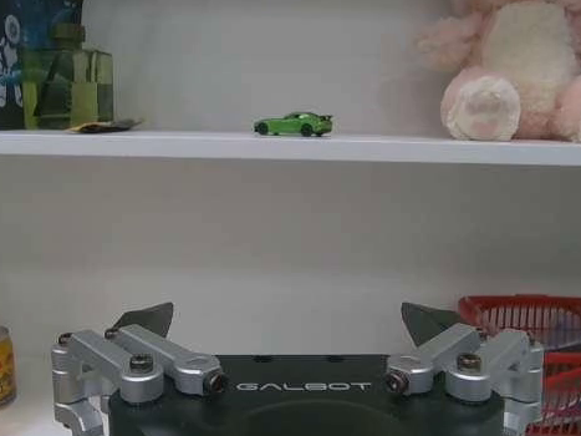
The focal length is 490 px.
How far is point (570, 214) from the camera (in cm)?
69.6
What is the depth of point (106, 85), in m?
0.566
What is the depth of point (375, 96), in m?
0.670
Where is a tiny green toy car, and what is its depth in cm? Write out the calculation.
Location: (294, 126)
Endpoints: (253, 125), (332, 125)
Span in pixels = 332 - 253 = 79 px
Real span ~ 8.3 cm
Distance = focal length * real span / span in pixels = 490 * 8.3 / 79 = 51.5 cm
